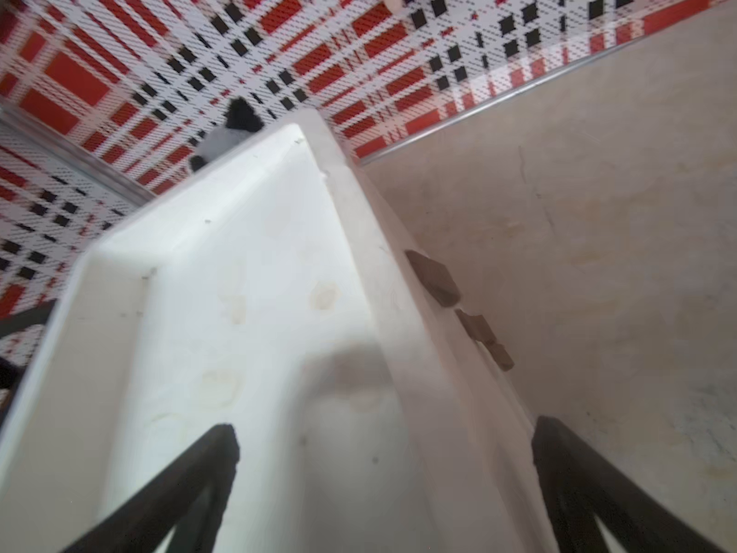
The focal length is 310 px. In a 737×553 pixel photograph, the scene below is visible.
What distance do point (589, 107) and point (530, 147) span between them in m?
0.082

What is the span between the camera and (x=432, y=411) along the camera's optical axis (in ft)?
0.279

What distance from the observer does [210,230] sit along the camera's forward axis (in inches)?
8.86

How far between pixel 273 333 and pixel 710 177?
16.38 inches

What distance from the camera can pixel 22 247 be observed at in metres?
0.584

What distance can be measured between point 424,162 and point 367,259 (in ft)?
1.412

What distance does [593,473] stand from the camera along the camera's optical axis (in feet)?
0.229

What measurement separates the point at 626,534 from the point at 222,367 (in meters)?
0.160

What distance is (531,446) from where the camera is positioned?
3.94 inches

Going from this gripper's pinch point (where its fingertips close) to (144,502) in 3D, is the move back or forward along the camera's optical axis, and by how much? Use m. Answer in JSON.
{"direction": "back", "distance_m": 0.029}

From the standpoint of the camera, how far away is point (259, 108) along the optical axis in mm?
576

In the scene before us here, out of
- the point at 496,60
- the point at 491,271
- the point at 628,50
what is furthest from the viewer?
the point at 496,60

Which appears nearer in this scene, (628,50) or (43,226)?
(628,50)

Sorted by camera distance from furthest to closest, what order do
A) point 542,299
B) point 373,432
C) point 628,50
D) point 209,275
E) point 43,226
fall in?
point 43,226
point 628,50
point 542,299
point 209,275
point 373,432

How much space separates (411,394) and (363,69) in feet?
1.802

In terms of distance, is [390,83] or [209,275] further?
[390,83]

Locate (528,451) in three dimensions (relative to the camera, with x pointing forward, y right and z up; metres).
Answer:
(0.108, 0.057, -0.058)

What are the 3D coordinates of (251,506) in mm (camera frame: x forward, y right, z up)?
(129, -47, -87)

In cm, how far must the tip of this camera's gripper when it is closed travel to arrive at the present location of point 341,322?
5.3

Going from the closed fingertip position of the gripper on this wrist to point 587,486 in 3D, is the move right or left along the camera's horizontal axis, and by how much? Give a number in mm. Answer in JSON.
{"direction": "right", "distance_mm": 46}

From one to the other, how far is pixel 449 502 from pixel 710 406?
28.4 centimetres

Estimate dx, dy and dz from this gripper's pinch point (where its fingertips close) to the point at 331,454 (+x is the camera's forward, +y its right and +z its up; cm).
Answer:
(2.5, -1.9, -1.4)

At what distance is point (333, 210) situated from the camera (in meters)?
0.149

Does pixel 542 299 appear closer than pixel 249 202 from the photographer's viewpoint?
No

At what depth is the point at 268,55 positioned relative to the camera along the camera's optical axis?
1.642 ft

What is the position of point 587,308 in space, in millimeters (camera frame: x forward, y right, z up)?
(292, 214, -28)

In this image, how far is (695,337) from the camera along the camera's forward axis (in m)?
0.242
